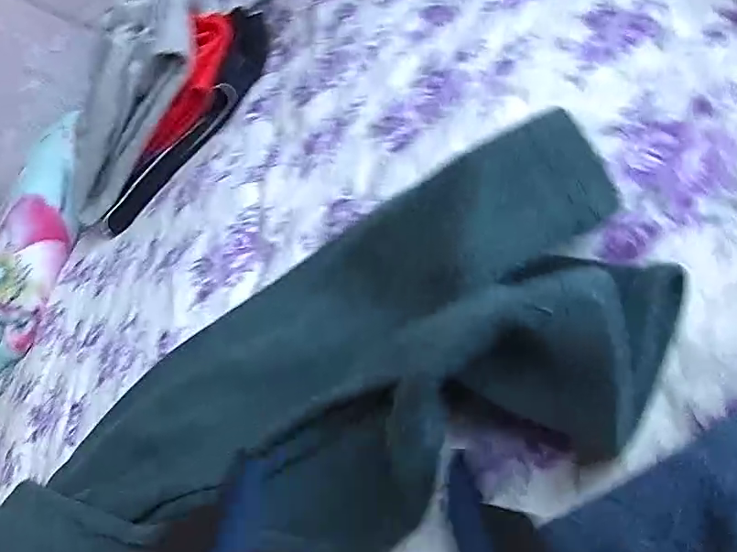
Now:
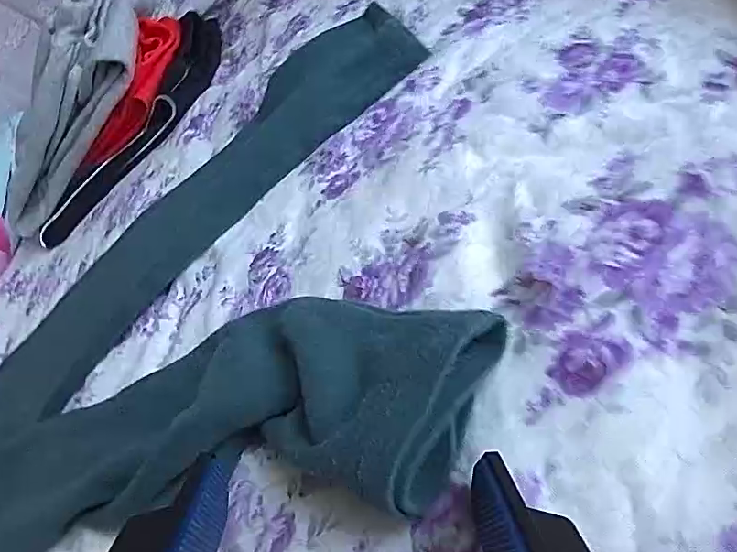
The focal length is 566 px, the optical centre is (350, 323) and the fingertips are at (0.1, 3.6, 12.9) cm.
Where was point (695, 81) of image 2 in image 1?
[698, 31]
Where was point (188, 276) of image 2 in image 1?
[264, 233]
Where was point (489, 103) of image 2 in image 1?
[530, 62]
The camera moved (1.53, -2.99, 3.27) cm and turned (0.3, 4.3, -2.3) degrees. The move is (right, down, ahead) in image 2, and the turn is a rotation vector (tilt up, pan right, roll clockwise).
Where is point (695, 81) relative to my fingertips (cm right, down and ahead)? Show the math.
In image 1: (698, 31)
Lens distortion: too large to triangulate
Estimated depth ≈ 14.8 cm
Right of the camera ≈ 11.3 cm
Down from the camera ≈ -8.0 cm
From the fingertips = (right, down, depth) − fingertips = (11.3, -8.0, 14.8) − (0.1, 3.6, 12.9) = (11.2, -11.6, 1.9) cm
Between the fingers? no
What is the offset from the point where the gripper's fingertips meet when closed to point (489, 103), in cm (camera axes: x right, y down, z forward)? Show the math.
In image 1: (530, 62)
Lens distortion: too large to triangulate
Estimated depth ≈ 20.6 cm
Right of the camera ≈ 5.5 cm
Down from the camera ≈ -8.6 cm
From the fingertips = (right, down, depth) − fingertips = (5.5, -8.6, 20.6) − (0.1, 3.6, 12.9) = (5.4, -12.2, 7.7) cm
Between the fingers? no
